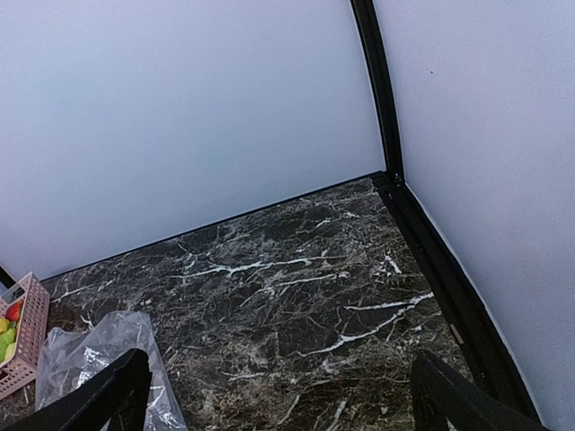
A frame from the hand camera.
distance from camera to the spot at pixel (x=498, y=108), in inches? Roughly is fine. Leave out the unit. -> 9
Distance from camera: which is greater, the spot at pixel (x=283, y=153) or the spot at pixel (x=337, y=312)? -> spot at pixel (x=283, y=153)
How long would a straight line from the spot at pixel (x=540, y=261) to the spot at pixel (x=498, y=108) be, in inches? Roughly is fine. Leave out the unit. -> 6
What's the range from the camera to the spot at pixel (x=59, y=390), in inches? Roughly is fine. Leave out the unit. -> 15
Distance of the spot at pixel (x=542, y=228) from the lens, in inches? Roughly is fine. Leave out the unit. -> 8
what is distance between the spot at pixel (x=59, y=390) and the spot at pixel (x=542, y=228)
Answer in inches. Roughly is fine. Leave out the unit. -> 28
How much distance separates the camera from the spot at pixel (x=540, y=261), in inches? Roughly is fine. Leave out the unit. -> 8
